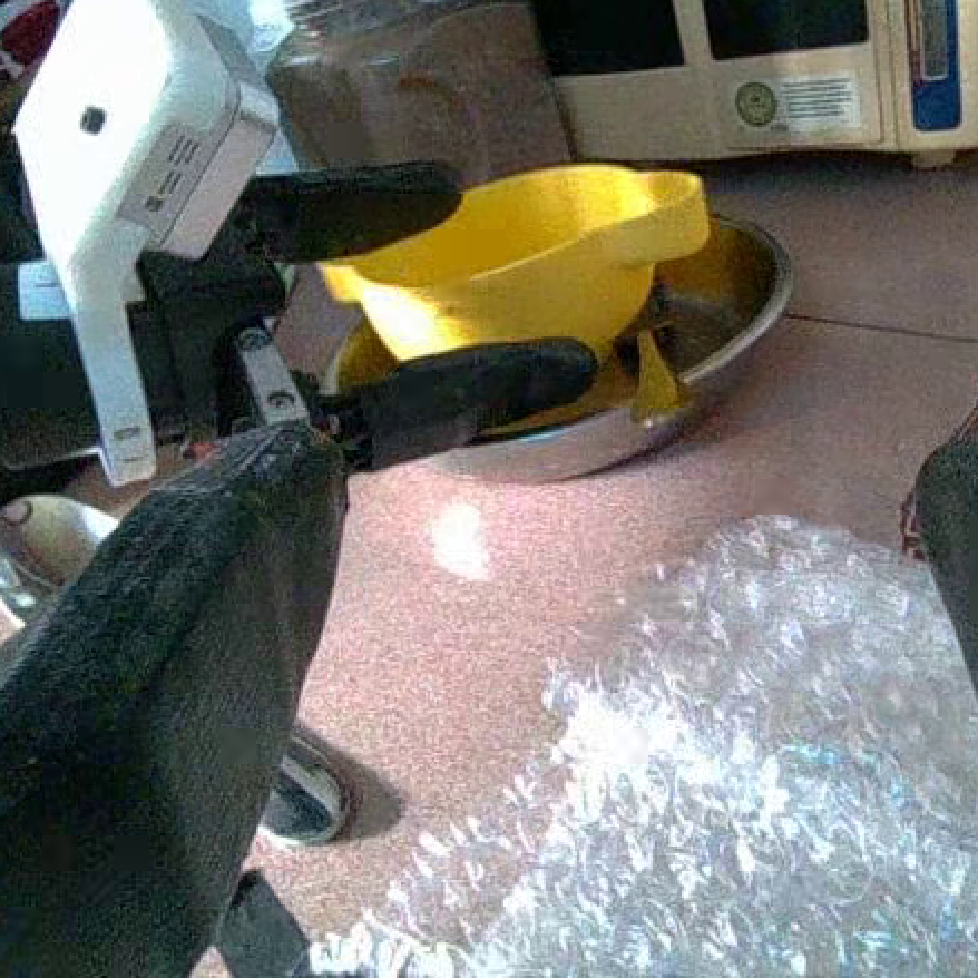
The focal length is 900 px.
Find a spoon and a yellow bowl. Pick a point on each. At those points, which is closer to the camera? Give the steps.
Spoon: at (45, 538), depth ≈ 29.7 cm
Yellow bowl: at (549, 252), depth ≈ 26.6 cm
Comparison: 26.6 < 29.7
Answer: yellow bowl
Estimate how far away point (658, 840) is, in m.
0.14
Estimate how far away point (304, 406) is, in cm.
20.6
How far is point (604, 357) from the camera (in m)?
0.29
